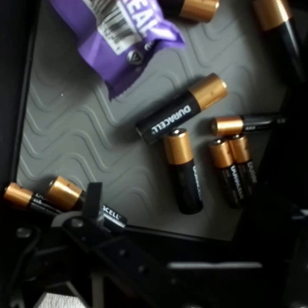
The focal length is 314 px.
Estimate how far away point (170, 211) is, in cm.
18.9
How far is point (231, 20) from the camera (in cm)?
16.0
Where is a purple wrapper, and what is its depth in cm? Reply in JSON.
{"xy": [119, 51], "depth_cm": 13.6}
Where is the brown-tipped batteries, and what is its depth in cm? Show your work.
Location: (181, 110)
Endpoints: (139, 134), (223, 80)
Size in pixels = √((223 − 139)² + (134 − 80)²) = 100 px
True size ≈ 4.9 cm
Depth = focal length × true size / size in pixels = 314 × 4.9 / 100 = 15.4 cm
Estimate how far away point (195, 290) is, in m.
0.08
